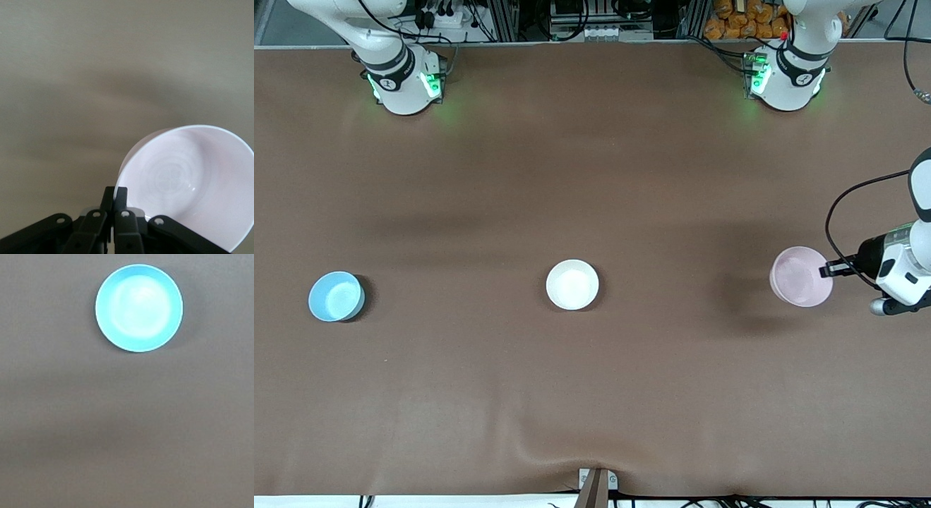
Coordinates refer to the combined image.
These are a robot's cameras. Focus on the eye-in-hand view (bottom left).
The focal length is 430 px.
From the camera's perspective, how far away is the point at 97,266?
2.050 ft

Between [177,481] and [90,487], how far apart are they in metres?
0.14

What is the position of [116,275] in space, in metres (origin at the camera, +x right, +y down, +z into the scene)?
(-0.014, -0.146, 0.591)

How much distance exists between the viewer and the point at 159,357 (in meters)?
0.65

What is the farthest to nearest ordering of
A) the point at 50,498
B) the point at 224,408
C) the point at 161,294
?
the point at 50,498 > the point at 224,408 > the point at 161,294

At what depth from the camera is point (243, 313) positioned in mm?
625

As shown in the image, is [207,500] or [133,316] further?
[207,500]

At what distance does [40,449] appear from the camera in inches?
26.81

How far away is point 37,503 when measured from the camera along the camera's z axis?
698 mm

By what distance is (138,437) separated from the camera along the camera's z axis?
2.195 ft

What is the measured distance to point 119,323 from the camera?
2.039 ft

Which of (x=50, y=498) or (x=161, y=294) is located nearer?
(x=161, y=294)

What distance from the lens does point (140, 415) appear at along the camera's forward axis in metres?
0.66

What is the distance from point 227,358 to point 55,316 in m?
0.26

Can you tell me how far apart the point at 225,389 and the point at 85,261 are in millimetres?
282

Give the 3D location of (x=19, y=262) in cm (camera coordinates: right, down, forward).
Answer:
(-15.7, -17.4, 62.9)

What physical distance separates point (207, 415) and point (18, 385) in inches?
11.48
